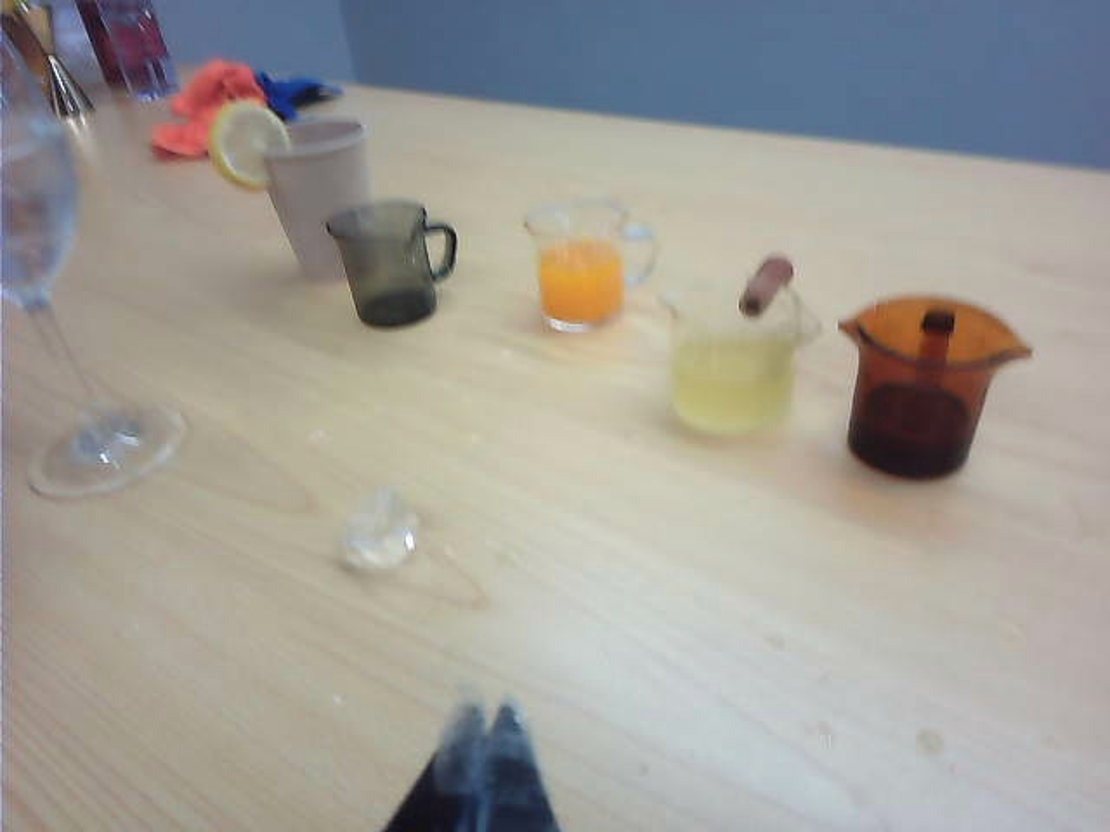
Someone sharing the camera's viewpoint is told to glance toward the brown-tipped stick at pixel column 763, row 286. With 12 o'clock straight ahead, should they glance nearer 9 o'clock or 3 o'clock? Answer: 3 o'clock
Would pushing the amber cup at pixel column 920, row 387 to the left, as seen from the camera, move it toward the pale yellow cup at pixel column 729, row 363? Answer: yes
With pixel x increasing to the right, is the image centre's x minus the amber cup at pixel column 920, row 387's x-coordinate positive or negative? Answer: negative
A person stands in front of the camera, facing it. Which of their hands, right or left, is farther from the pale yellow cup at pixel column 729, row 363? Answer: right
